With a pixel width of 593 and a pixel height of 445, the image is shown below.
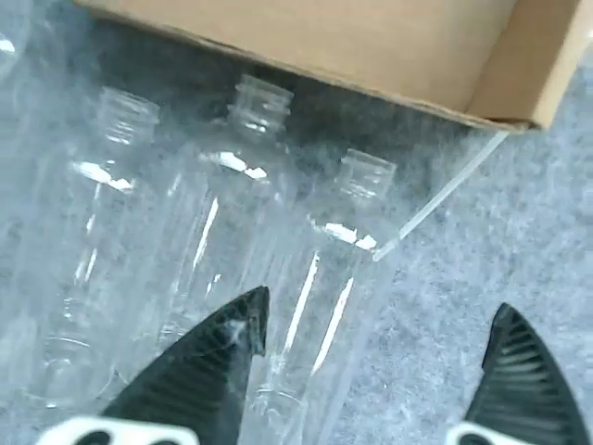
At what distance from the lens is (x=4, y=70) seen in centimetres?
15.9

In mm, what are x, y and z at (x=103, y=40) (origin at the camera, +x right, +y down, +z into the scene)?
(-76, -68, 156)

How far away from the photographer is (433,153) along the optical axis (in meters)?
0.157

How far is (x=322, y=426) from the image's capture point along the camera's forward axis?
0.602 ft

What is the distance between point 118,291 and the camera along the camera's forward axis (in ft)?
0.572

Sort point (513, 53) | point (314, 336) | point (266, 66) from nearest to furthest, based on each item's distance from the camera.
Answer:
point (513, 53)
point (266, 66)
point (314, 336)

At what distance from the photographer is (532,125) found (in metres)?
0.115

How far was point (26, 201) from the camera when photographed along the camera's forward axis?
0.168m

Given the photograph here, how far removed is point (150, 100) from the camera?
0.159 m

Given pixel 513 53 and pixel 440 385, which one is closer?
pixel 513 53

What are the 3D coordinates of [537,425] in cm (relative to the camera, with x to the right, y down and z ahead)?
(4.1, 3.6, 7.4)

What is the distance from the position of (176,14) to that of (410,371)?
16.6 centimetres

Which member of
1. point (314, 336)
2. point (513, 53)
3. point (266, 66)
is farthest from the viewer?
point (314, 336)

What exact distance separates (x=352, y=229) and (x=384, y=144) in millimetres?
35

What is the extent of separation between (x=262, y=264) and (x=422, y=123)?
0.083 meters

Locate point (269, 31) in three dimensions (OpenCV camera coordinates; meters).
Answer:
(-0.014, -0.069, 0.151)

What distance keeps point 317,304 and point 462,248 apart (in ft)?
0.203

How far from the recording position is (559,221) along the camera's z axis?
6.29 inches

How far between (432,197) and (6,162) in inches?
6.61

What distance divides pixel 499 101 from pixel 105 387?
19.3cm

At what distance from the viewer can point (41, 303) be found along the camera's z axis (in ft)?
0.579

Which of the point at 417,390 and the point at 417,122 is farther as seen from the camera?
the point at 417,390
